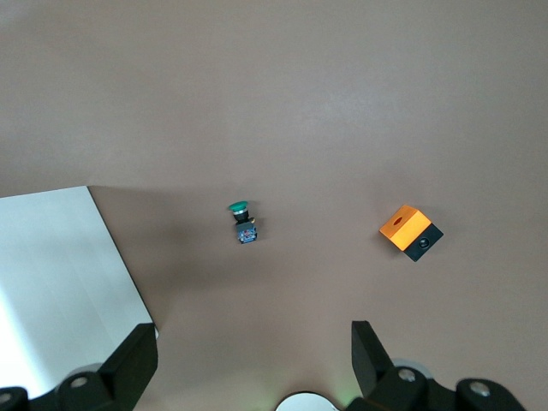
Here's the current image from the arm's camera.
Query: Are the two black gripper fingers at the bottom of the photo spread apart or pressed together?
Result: The two black fingers are spread apart.
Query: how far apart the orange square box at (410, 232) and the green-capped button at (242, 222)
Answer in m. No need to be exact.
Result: 0.31 m
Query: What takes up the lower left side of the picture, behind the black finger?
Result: It is a flat, shiny, silvery panel with straight edges.
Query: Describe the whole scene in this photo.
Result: A plain grey-beige surface is seen from above, with a small green-topped push button near the middle and an orange and black block to the right. A shiny, pale metallic panel fills part of the left side. Black gripper fingers reach in from the bottom corners, with a white rounded shape between them at the bottom edge.
